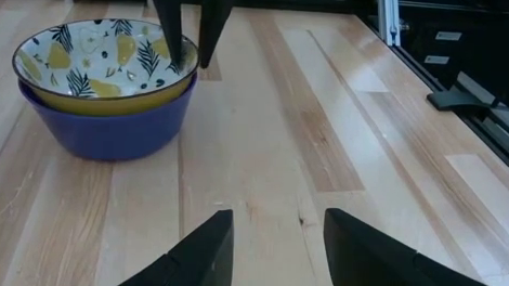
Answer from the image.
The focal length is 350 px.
> how much to nudge the hand left or right for the blue bowl at 118,130
The left/right gap between the gripper fingers and the blue bowl at 118,130 measures 9.3 cm to the left.
> find the forward offset of the blue bowl at 118,130 from the fingertips along the gripper's pointing direction
Ignoring sideways offset, the blue bowl at 118,130 is ahead of the fingertips along the gripper's axis by 11.6 cm.
